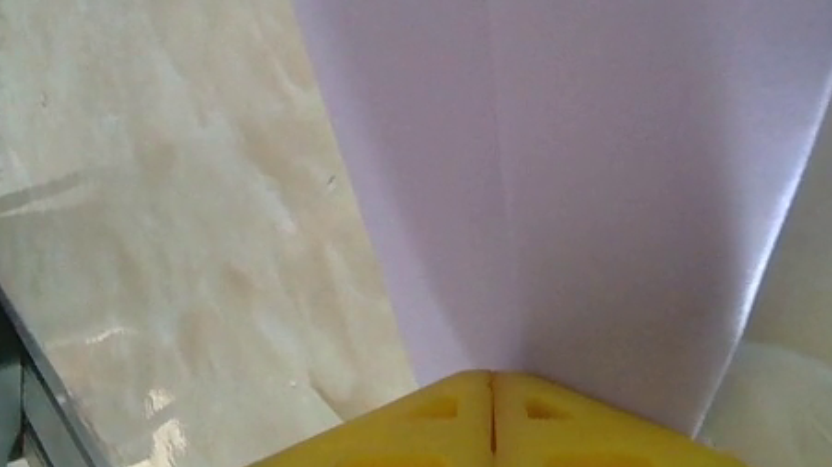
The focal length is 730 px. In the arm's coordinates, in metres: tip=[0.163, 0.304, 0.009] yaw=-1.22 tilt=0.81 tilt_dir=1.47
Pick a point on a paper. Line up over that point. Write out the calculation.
Paper: pixel (635, 19)
Spot straight below the gripper: (512, 400)
Offset right in the picture ≈ 0.017 m
Offset up in the picture ≈ 0.049 m
Picture right, in the arm's axes = (cos(yaw), sin(yaw)) = (cos(-1.22), sin(-1.22)) = (0.344, -0.939)
Picture up, in the arm's axes = (-sin(yaw), cos(yaw)) = (0.939, 0.344)
Move = offset right × picture right + offset up × picture up = 0.017 × (0.344, -0.939) + 0.049 × (0.939, 0.344) = (0.052, 0.001) m
Goal = tip + move = (0.163, 0.304) + (0.052, 0.001) = (0.215, 0.305) m
Distance to move = √(0.052² + 0.001²) = 0.052 m
Already lined up (within 0.02 m)? 0.052 ≥ 0.02, so no
